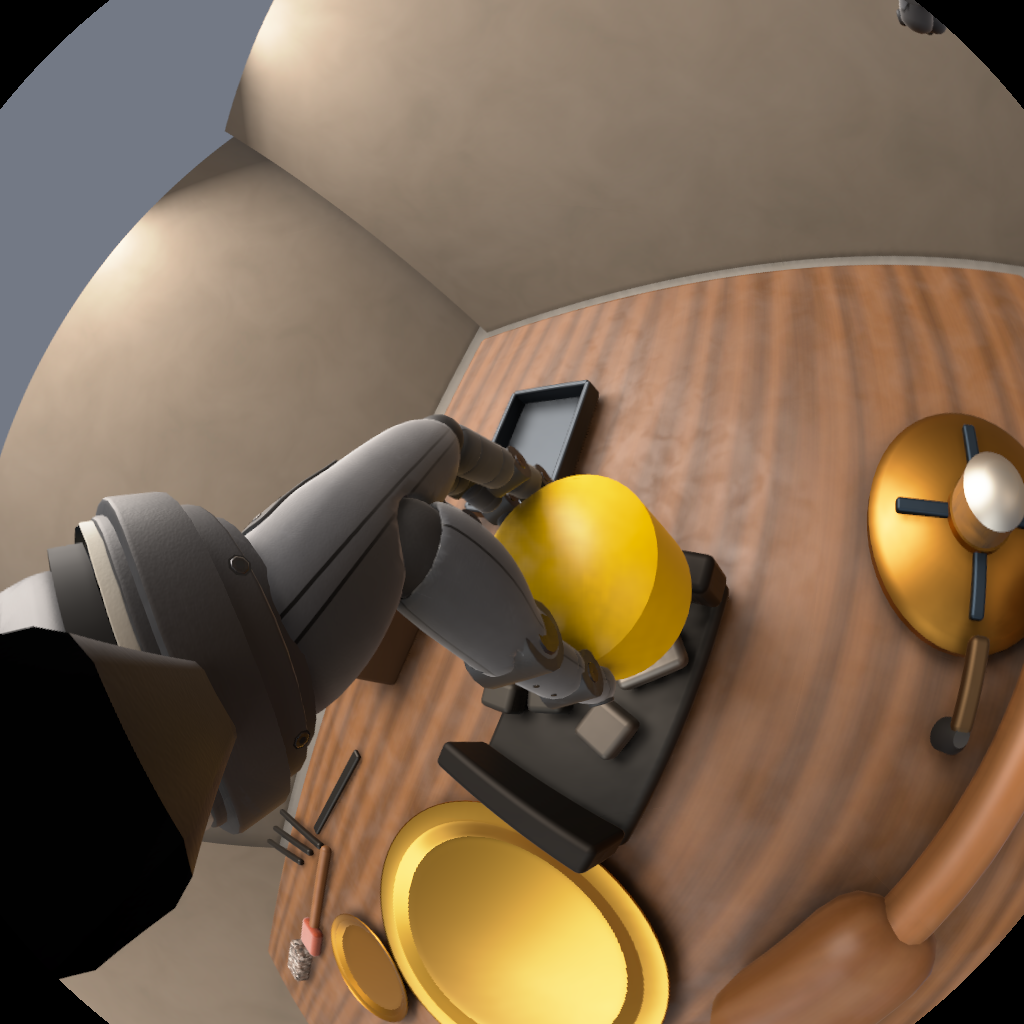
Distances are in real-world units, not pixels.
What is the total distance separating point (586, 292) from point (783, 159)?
4.218 feet

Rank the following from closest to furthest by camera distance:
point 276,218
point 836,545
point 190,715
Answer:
point 190,715 → point 836,545 → point 276,218

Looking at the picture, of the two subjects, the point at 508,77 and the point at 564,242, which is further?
the point at 564,242

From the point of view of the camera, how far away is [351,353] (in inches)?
82.01

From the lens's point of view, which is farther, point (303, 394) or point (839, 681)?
point (303, 394)

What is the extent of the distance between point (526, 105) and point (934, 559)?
1.797 metres

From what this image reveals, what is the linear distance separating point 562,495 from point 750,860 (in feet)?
0.932

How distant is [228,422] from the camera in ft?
5.399

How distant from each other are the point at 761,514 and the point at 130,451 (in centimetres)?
234.0

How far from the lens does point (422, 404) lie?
2.470 m

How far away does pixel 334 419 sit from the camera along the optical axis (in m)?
2.072

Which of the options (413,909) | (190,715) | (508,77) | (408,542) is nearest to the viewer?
(190,715)

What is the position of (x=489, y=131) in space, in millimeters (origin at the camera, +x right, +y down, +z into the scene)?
(-94, -1591, 1090)

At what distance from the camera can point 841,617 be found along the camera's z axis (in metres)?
0.196

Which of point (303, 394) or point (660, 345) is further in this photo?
point (303, 394)

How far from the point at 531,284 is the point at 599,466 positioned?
6.628 feet

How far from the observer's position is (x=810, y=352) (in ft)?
0.908

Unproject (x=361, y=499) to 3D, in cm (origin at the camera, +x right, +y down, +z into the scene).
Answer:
(-3.1, -0.3, 7.7)

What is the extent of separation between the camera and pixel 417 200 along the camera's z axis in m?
1.564

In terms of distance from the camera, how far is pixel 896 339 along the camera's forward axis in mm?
212

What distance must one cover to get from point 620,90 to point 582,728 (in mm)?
1752

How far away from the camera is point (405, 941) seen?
0.252 m

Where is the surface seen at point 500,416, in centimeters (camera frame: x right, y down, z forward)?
(-1.7, -13.9, 55.9)
